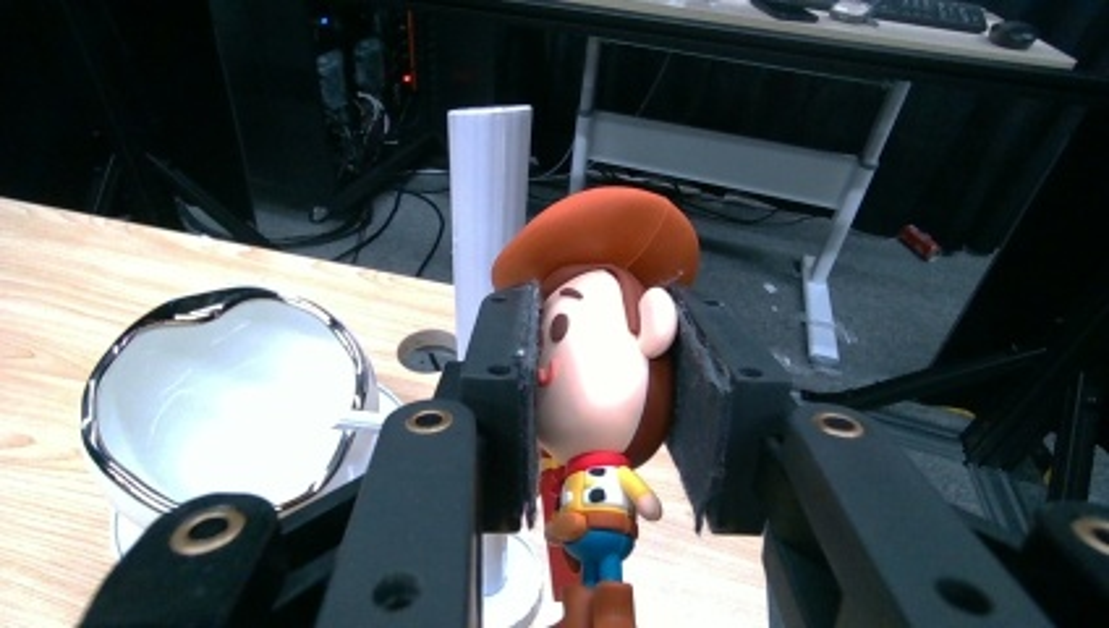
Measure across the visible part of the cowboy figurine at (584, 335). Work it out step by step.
Physical span ≈ 5.8 cm
Opposite edges: (554, 542), (607, 187)
Span in pixels = √((607 − 554)² + (542 − 187)²) = 359 px
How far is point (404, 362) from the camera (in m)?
0.432
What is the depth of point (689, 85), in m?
1.708
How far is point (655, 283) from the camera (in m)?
0.109
